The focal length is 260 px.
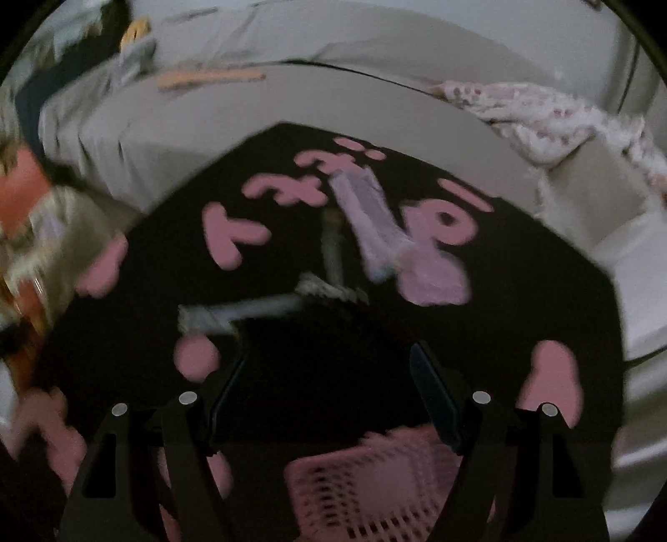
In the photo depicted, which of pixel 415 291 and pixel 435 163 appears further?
pixel 435 163

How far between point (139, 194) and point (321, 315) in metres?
0.733

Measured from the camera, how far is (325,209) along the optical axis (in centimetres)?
20.8

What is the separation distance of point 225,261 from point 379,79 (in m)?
0.741

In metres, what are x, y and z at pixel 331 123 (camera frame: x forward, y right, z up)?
(0.375, -0.006, 0.261)

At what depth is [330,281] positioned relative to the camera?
0.556 ft

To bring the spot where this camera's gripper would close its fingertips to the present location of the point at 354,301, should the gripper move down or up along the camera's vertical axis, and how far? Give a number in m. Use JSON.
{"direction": "up", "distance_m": 0.023}

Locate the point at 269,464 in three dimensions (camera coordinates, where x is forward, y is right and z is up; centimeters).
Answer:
(10.5, -3.3, -9.5)

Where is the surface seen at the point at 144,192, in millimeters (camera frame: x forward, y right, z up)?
(543, -527, 242)

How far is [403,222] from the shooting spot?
0.203m

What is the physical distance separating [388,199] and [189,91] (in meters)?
0.722

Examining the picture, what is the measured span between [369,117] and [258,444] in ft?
1.620

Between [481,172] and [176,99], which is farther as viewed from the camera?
[176,99]

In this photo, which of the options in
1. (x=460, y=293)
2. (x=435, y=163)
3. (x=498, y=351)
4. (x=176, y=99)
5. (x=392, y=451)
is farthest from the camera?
(x=176, y=99)

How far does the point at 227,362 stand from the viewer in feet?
0.443

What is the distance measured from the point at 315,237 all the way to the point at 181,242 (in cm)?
11.1

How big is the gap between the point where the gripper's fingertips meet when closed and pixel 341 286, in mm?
51

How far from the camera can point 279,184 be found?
0.226m

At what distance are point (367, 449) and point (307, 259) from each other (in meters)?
0.126

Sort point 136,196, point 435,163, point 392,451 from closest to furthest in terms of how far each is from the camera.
point 392,451
point 435,163
point 136,196

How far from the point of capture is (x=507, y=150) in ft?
1.447

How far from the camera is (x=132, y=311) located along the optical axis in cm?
14.7

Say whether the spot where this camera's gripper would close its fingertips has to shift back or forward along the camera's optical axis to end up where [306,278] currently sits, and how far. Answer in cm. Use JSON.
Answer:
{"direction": "forward", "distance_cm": 4.1}

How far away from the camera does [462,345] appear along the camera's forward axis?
14.7 centimetres

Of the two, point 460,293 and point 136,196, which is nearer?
point 460,293

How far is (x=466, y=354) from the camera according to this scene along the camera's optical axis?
14.4cm

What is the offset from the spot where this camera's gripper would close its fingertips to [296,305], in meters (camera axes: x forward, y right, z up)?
(0.029, -0.025, 0.021)
